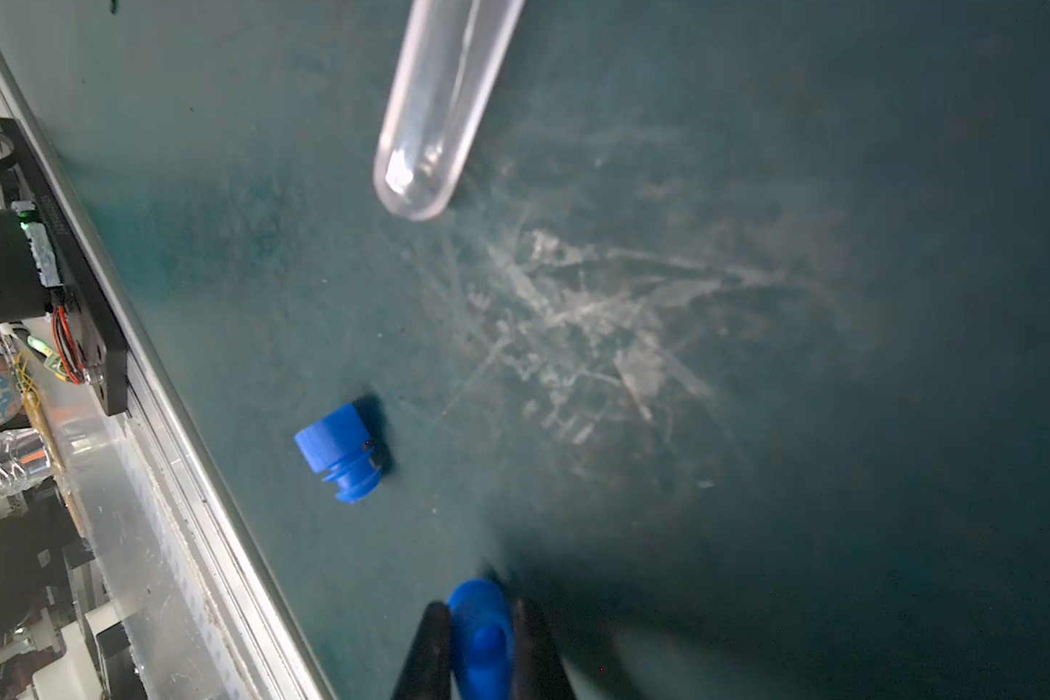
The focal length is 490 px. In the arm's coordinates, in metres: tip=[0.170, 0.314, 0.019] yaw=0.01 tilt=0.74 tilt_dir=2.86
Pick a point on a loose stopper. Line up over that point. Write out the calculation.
Loose stopper: at (337, 460)
Where the gripper would land: (476, 632)
Gap right in the image ≈ -0.040 m
Gap up in the image ≈ 0.022 m
Image right, in the arm's axes = (cos(yaw), sin(yaw)) = (cos(0.01), sin(0.01)) = (1.000, 0.010)
Image up, in the arm's axes = (-sin(yaw), cos(yaw)) = (-0.010, 1.000)
Move = gap right × image right + gap up × image up = -0.040 × (1.000, 0.010) + 0.022 × (-0.010, 1.000) = (-0.040, 0.022) m
New position = tip + move = (0.170, 0.314) + (-0.040, 0.022) = (0.130, 0.336) m
Length of the move = √((-0.040)² + 0.022²) = 0.046 m
Lined up before the move (within 0.02 m)? 0.046 ≥ 0.02, so no
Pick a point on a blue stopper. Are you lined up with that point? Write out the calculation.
Blue stopper: at (484, 675)
Where the gripper would land: (476, 632)
Gap right in the image ≈ 0.008 m
Gap up in the image ≈ 0.002 m
Image right, in the arm's axes = (cos(yaw), sin(yaw)) = (cos(0.01), sin(0.01)) = (1.000, 0.010)
Image up, in the arm's axes = (-sin(yaw), cos(yaw)) = (-0.010, 1.000)
Move = gap right × image right + gap up × image up = 0.008 × (1.000, 0.010) + 0.002 × (-0.010, 1.000) = (0.008, 0.002) m
New position = tip + move = (0.170, 0.314) + (0.008, 0.002) = (0.178, 0.316) m
Length of the move = √(0.008² + 0.002²) = 0.008 m
Lined up (within 0.02 m)? 0.008 < 0.02, so yes
